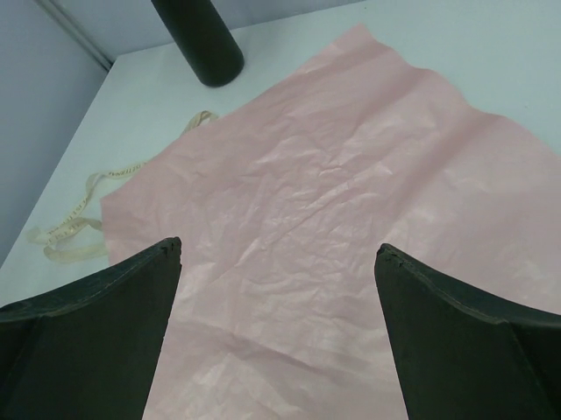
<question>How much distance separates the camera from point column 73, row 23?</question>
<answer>around 0.800 m</answer>
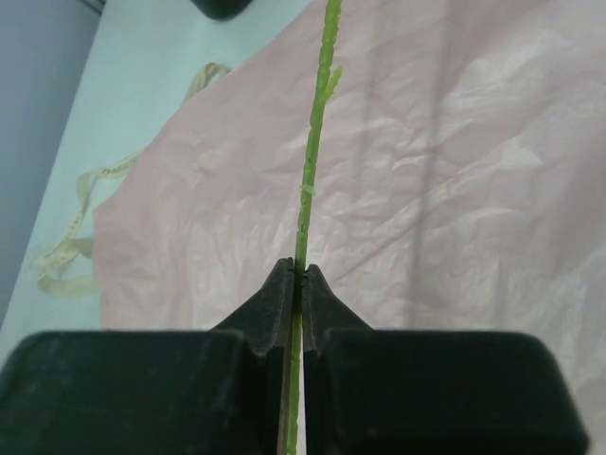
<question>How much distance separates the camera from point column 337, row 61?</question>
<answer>around 0.338 m</answer>
